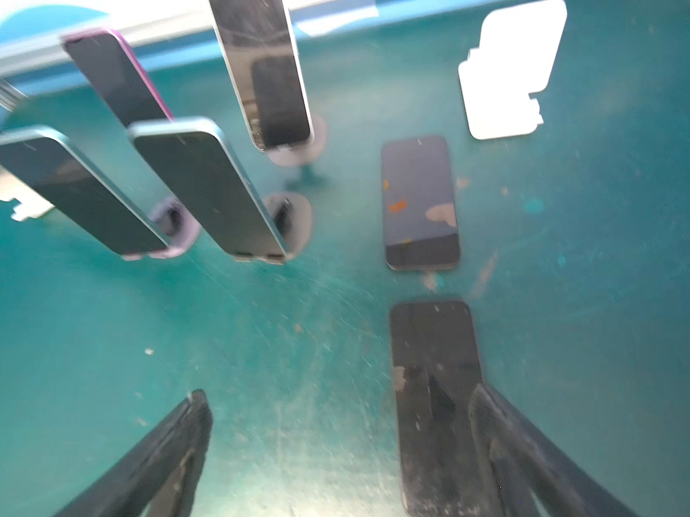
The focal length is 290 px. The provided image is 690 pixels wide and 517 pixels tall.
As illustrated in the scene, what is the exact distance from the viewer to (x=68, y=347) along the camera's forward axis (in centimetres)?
33.1

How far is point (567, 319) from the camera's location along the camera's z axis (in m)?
0.249

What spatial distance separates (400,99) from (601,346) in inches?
12.27

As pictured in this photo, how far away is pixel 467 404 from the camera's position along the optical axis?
238mm

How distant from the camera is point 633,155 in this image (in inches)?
11.14

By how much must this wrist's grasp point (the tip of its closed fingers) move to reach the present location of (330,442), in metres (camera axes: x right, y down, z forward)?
(-0.008, 0.098, 0.153)

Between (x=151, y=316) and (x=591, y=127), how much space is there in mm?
510

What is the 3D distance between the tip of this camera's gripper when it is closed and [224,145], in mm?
159

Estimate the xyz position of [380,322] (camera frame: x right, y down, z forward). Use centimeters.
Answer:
(3.2, 5.4, 27.5)

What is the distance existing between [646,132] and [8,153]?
0.565 m

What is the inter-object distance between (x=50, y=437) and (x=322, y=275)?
319 mm

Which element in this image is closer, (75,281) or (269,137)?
(269,137)

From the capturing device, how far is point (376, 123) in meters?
0.356

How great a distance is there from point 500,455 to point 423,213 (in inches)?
9.33

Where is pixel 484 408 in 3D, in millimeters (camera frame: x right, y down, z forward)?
(42, 42, 92)

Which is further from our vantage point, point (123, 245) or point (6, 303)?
point (6, 303)

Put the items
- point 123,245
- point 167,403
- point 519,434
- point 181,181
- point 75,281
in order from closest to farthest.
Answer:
point 519,434 < point 181,181 < point 167,403 < point 123,245 < point 75,281

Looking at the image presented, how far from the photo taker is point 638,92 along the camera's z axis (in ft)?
0.996

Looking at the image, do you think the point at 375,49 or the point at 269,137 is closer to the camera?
the point at 269,137

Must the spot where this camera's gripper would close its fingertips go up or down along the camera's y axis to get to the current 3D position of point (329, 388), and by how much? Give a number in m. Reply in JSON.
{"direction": "down", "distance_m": 0.063}

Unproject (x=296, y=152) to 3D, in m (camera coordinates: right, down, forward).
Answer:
(-0.062, -0.129, 0.364)

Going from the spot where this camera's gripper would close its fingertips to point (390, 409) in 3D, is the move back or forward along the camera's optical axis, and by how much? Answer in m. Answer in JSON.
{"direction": "forward", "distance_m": 0.153}

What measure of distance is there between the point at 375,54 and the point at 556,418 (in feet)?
1.428

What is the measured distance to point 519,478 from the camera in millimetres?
83

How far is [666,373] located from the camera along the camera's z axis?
22.6 cm

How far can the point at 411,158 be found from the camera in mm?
323

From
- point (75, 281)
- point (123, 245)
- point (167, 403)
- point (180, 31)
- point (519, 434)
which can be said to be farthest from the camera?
point (180, 31)
